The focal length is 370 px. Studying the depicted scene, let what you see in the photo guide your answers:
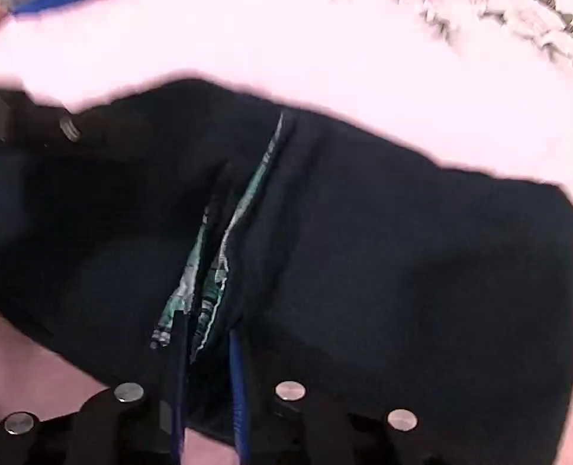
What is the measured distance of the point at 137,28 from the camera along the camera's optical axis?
329mm

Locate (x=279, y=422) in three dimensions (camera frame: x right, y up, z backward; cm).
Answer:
(0.0, -4.1, -7.3)

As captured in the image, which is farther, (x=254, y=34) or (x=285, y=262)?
(x=254, y=34)

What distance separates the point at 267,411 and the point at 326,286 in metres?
0.087

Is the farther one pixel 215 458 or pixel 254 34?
pixel 254 34

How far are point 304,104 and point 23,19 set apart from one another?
0.536 m

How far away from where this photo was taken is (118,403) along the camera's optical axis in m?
0.068

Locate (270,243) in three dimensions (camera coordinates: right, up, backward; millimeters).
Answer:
(-7, -5, -159)

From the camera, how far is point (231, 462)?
0.145 meters

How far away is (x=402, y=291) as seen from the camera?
0.160m

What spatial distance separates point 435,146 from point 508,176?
0.055m

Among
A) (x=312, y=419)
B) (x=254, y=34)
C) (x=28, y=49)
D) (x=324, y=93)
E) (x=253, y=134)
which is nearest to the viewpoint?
(x=312, y=419)

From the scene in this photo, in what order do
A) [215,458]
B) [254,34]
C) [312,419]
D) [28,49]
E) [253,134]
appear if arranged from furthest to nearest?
[28,49], [254,34], [253,134], [215,458], [312,419]

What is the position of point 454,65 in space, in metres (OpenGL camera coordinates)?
(0.145, 0.133, -0.257)

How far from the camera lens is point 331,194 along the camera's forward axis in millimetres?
171

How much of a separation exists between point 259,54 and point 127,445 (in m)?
0.292

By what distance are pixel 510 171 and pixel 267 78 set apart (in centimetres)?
19.1

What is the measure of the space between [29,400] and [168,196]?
0.479 ft

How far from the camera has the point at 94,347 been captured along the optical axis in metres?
0.154

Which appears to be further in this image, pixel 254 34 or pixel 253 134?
pixel 254 34

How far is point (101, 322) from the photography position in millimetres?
156

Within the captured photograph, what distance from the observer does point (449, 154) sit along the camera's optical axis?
0.222 m

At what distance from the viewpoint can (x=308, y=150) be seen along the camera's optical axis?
0.176 metres
